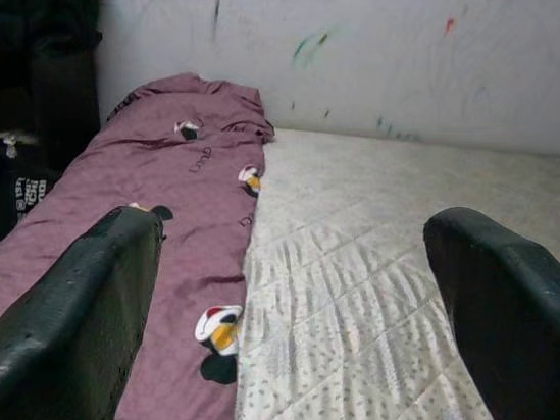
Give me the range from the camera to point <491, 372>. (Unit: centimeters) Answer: 8.0 centimeters
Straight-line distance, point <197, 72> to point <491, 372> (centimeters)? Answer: 132.1 centimeters
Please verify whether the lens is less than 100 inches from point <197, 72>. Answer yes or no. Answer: yes
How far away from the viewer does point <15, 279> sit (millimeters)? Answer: 601 millimeters
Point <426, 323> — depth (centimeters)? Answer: 63.9 centimeters
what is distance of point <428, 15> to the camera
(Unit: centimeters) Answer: 122.2 centimeters
